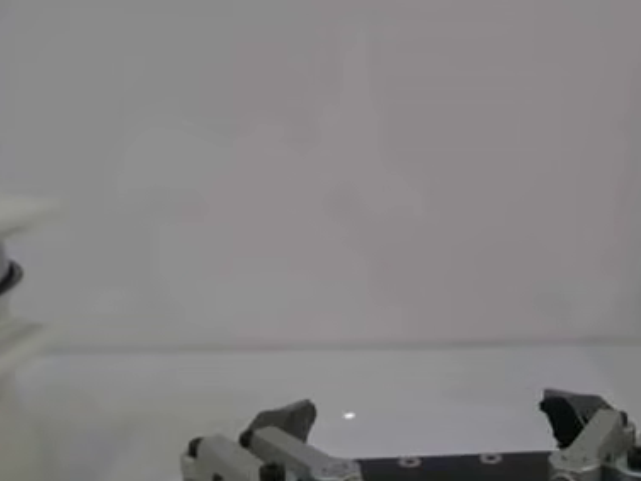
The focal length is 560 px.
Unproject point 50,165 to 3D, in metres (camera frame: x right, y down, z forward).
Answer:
(-0.261, -0.071, 0.595)

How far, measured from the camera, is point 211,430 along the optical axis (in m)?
0.444

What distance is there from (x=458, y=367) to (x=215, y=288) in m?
0.262

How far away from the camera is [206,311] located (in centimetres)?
60.7

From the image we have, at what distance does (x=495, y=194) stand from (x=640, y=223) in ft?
0.483

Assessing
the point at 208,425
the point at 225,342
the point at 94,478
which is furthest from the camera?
the point at 225,342

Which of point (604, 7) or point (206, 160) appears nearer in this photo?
point (604, 7)

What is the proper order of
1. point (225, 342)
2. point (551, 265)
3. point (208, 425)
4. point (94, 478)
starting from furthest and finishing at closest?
point (225, 342) > point (551, 265) > point (208, 425) > point (94, 478)

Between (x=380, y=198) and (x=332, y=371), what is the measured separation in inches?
6.86

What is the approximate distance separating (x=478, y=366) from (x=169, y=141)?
368mm

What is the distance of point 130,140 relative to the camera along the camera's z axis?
22.67 inches

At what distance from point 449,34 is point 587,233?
9.10 inches

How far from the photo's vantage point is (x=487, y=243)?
1.784ft

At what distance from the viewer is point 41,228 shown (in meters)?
0.612

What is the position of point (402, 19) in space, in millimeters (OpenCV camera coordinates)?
(74, -197, 507)

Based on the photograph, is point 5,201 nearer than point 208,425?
Yes

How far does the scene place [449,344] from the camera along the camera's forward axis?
57.6cm

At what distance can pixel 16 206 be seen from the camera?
275 mm

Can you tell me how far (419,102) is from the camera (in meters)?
0.522

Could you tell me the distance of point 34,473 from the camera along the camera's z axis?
336 millimetres

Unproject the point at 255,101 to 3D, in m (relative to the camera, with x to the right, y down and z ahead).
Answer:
(-0.058, -0.129, 0.547)

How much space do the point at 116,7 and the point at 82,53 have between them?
5.4cm
